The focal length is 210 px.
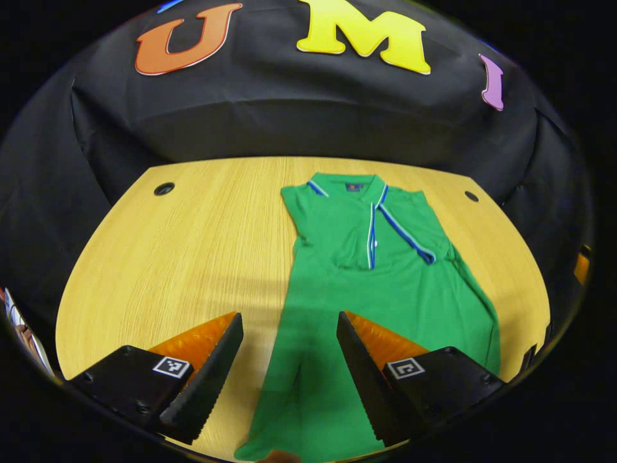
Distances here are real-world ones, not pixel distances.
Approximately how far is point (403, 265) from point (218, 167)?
1.474 ft

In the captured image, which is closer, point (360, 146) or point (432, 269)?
point (432, 269)

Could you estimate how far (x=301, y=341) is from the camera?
7.22 inches

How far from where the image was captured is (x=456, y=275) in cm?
24.3

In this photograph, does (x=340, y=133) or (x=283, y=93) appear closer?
(x=283, y=93)

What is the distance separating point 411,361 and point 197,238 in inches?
12.15

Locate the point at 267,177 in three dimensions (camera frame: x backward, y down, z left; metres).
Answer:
(-0.417, -0.131, 0.085)

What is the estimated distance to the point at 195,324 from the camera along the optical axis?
187mm

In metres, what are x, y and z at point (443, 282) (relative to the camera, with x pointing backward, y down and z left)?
(-0.236, 0.080, -0.192)

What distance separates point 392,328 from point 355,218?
0.648 ft

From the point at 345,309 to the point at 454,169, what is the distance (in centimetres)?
60.0

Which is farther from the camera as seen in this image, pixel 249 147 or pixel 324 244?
pixel 249 147

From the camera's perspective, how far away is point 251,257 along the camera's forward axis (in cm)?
26.5

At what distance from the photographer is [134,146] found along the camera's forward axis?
1.209 feet

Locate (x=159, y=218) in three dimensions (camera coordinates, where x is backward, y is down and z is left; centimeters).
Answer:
(-30.5, -2.9, 27.3)

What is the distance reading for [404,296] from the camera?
225mm

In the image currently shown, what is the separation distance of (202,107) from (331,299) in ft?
1.645

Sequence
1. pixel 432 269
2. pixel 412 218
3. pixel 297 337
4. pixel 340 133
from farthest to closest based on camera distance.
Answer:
pixel 340 133 > pixel 412 218 > pixel 432 269 > pixel 297 337

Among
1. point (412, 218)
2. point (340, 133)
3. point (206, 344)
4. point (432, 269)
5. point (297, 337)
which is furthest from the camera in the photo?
point (340, 133)

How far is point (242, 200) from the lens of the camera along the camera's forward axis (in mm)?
356

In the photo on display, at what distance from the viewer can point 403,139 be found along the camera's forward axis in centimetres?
44.9

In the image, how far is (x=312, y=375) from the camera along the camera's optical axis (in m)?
0.155

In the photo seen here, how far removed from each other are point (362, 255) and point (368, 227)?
0.064 meters
